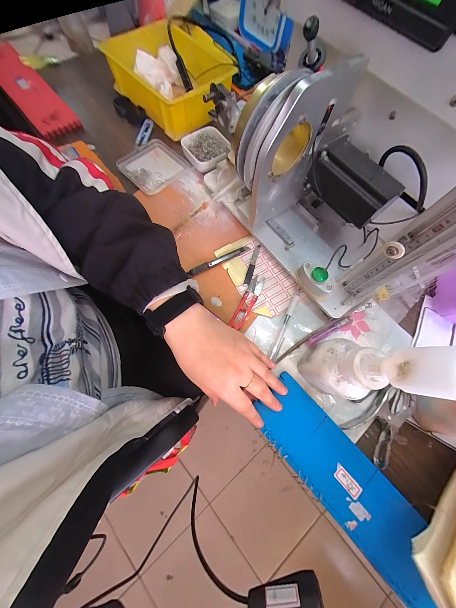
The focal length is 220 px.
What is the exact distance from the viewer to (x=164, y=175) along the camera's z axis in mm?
422

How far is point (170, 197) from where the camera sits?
0.413m

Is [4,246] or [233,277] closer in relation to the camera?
[4,246]

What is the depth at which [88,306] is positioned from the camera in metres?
0.342

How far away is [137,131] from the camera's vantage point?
0.464m

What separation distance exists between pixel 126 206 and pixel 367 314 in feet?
1.267

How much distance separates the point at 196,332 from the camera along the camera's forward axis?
0.248 m

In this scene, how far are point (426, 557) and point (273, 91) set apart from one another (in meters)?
0.464

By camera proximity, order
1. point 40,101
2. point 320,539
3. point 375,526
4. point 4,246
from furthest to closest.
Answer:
point 320,539, point 40,101, point 375,526, point 4,246

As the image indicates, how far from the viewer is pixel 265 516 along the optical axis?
30.96 inches

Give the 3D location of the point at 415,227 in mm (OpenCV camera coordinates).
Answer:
(188, -76, 215)

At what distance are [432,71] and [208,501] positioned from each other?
115.9 cm

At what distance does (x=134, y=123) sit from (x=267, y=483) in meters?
1.194

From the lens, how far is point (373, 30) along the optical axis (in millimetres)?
210

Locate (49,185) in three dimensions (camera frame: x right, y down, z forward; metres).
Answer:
(-0.186, -0.124, 0.224)

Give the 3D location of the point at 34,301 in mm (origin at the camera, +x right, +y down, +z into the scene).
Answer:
(-188, -3, 209)

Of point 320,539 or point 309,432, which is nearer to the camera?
point 309,432

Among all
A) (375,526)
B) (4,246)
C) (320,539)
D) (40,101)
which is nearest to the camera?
(4,246)

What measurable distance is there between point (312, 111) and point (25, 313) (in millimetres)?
358

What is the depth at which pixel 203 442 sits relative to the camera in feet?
2.877

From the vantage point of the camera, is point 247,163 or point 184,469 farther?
point 184,469

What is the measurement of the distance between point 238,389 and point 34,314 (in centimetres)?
22.3

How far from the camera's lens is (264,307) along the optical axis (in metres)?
0.345
